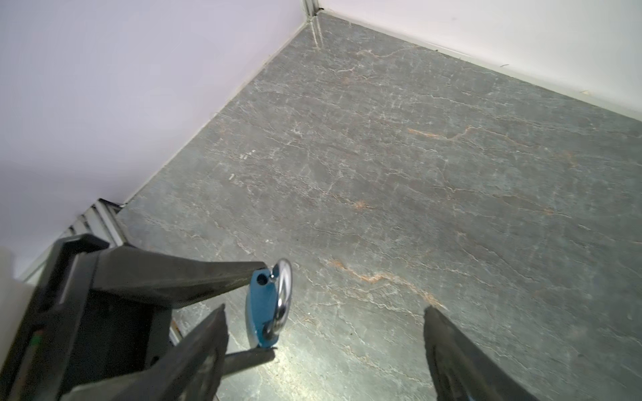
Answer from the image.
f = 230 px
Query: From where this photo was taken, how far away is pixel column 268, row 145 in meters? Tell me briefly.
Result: Estimated at 0.484 metres.
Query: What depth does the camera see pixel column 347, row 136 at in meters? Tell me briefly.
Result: Depth: 0.449 metres.
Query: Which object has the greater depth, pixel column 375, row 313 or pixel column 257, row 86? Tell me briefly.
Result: Pixel column 257, row 86 lies farther out.
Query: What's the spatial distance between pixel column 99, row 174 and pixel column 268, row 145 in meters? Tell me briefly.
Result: Close to 0.374 metres.
